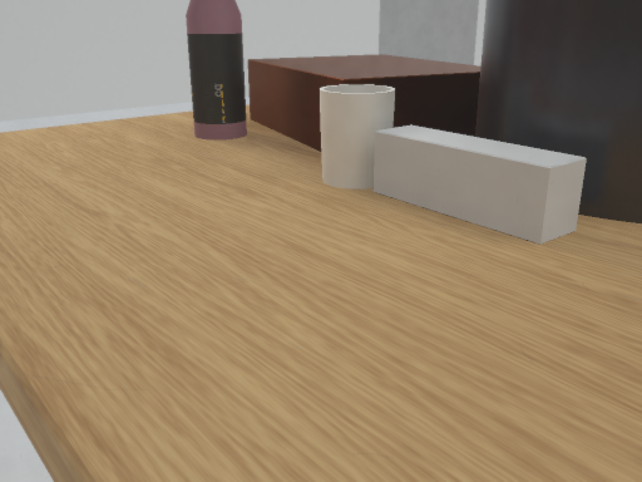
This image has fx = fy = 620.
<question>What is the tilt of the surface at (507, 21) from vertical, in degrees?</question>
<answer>approx. 0°</answer>
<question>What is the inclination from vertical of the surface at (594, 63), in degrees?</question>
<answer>approx. 0°</answer>
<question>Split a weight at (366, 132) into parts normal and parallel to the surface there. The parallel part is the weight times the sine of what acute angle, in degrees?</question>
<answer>approx. 88°</answer>
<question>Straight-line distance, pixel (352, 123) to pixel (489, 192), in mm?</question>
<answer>approx. 112mm</answer>
